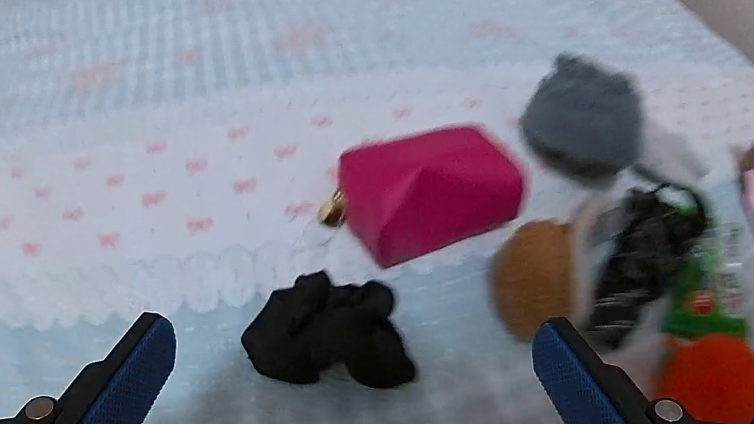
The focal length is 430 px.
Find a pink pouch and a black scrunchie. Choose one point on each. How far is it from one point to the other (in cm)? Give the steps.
Pink pouch: at (429, 192), depth ≈ 23.4 cm
Black scrunchie: at (332, 338), depth ≈ 18.9 cm
Offset in the image plane ≈ 8.5 cm
Depth offset = 23.4 − 18.9 = 4.5 cm
Straight-line distance = √(offset in the image plane² + depth offset²) = √(8.5² + 4.5²) = 9.6 cm
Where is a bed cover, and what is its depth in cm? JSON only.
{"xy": [78, 85], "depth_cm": 33.4}
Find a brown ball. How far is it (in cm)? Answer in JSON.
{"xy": [530, 286], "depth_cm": 21.1}
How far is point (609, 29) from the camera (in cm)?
48.2
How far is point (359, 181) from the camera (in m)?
0.248
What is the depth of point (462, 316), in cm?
23.2
